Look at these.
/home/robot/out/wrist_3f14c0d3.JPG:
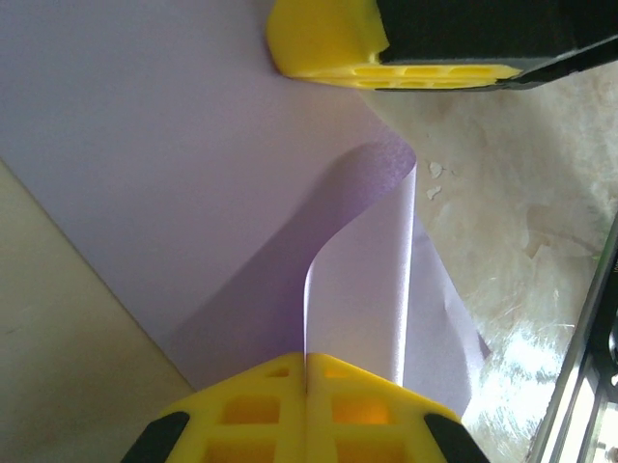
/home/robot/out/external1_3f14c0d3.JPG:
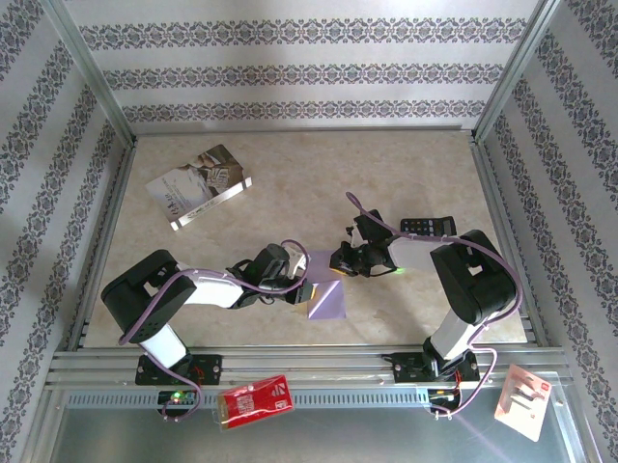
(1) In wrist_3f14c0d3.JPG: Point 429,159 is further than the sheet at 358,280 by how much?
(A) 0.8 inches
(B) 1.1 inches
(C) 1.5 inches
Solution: (C)
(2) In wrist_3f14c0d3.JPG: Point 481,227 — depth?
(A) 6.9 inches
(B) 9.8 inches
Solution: (A)
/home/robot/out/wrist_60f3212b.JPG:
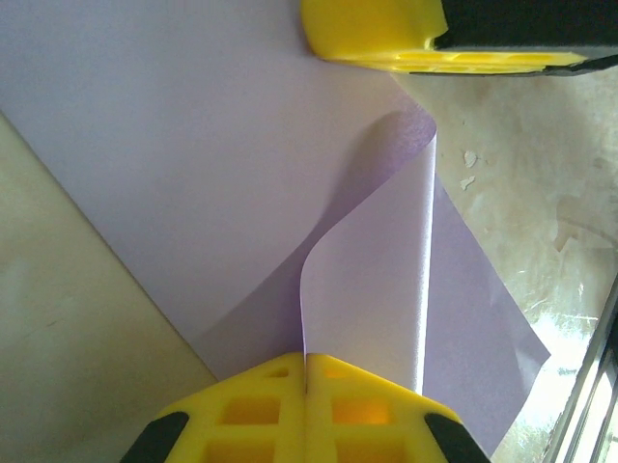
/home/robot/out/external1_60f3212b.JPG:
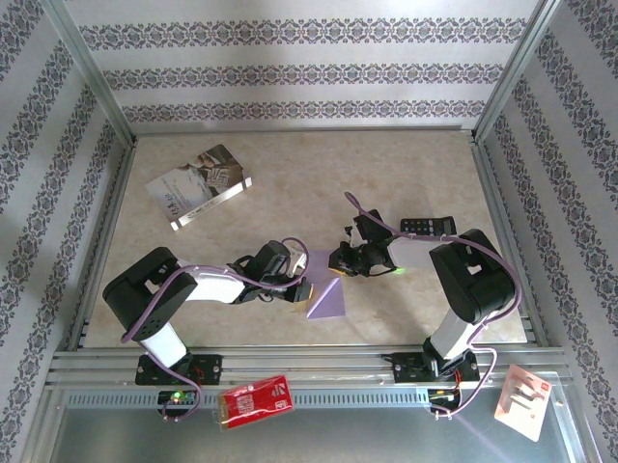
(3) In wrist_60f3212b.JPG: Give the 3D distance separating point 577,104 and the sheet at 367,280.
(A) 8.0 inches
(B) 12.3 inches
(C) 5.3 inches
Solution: (A)
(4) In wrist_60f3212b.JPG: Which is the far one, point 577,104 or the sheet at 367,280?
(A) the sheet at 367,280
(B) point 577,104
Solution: (B)
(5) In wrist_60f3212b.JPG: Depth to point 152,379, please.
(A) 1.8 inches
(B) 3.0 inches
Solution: (B)
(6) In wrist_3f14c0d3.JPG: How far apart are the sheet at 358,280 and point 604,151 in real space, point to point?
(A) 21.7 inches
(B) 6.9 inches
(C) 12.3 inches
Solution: (C)
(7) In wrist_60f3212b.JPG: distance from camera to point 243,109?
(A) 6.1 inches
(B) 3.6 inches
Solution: (B)
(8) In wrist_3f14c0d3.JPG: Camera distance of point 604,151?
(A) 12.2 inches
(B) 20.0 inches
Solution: (A)
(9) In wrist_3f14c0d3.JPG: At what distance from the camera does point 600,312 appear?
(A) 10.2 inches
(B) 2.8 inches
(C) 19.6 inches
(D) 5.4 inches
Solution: (A)
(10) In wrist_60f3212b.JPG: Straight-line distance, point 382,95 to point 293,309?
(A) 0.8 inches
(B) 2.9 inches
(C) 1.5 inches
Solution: (B)
